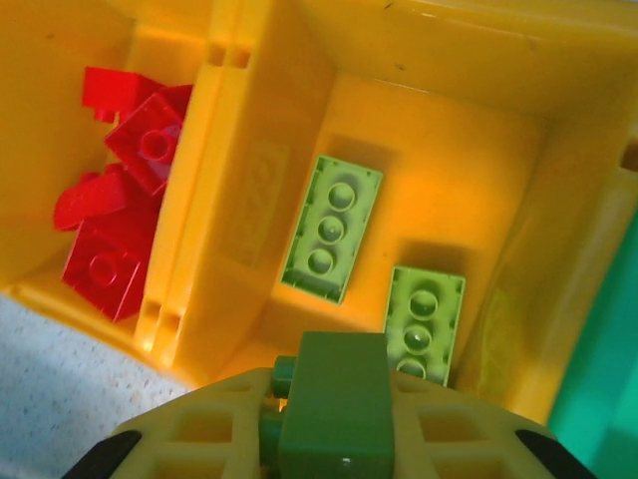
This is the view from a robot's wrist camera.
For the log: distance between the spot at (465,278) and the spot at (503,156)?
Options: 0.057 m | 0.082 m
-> 0.057 m
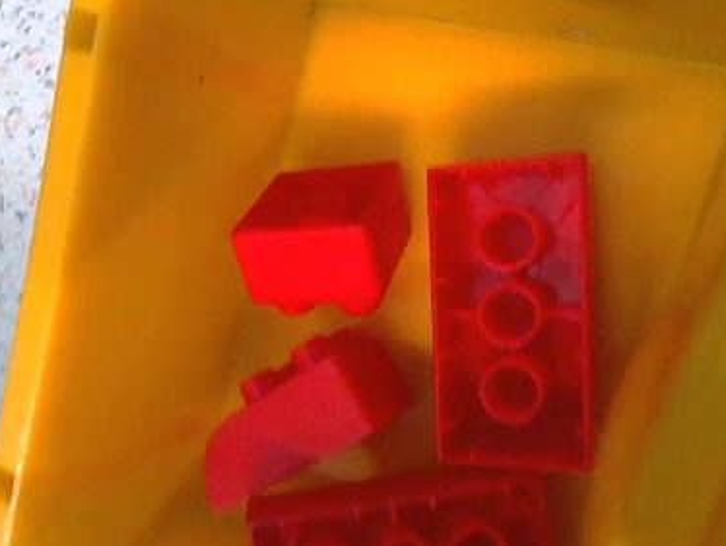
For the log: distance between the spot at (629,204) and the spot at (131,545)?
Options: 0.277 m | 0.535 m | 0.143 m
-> 0.143 m
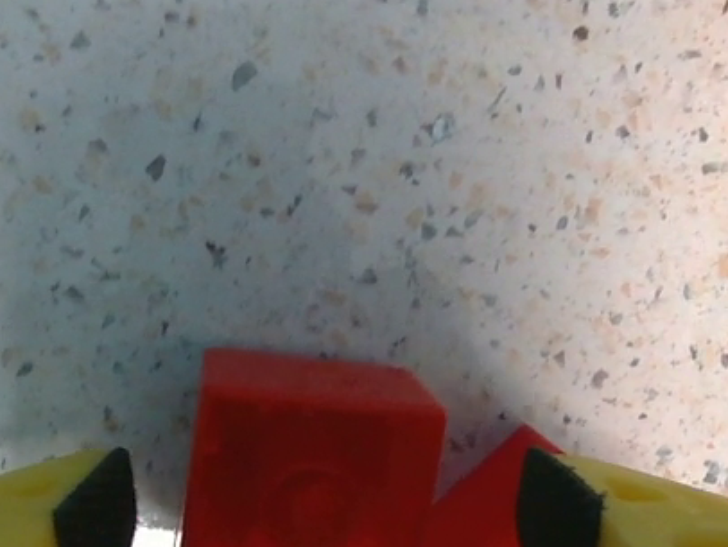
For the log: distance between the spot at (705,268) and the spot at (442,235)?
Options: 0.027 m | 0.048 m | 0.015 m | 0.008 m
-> 0.048 m
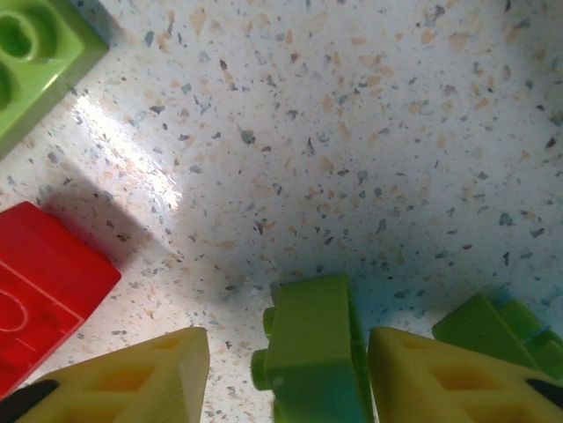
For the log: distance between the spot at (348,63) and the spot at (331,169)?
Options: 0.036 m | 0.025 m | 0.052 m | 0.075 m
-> 0.025 m
